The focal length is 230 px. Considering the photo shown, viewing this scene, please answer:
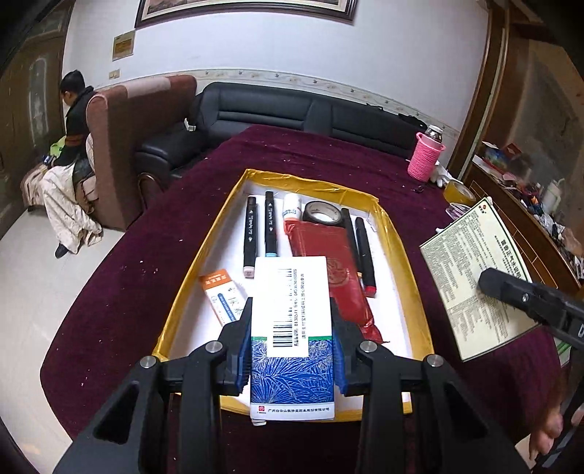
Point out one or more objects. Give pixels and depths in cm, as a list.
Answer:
- black tape roll (323, 212): 34.3 cm
- red pouch (336, 270): 22.8 cm
- black sofa (292, 109): 133.4 cm
- yellow-rimmed tray (204, 248): 20.8 cm
- orange-white box (223, 295): 19.2 cm
- blue-and-white medicine box (292, 321): 8.8 cm

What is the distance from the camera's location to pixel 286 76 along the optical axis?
4.474 feet

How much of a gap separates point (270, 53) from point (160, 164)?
1.176 m

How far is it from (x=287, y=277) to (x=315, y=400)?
55mm

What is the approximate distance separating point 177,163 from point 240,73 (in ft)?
3.116

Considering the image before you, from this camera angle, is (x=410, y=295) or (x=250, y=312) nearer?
(x=250, y=312)

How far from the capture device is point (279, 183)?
0.345 meters

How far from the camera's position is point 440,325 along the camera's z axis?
0.746 ft

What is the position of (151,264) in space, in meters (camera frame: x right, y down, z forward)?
(-0.155, 0.022, 0.214)

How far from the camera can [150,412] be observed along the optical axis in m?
0.043

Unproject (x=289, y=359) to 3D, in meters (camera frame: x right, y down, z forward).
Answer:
(-0.001, 0.045, 0.081)

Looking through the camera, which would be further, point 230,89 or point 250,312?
point 230,89

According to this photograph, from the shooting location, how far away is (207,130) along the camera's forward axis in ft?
4.441

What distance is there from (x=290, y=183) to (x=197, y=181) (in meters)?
0.163

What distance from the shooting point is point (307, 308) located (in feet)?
0.299

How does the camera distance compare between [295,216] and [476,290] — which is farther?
[295,216]

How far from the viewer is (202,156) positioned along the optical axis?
1268 millimetres

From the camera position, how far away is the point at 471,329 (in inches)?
4.53
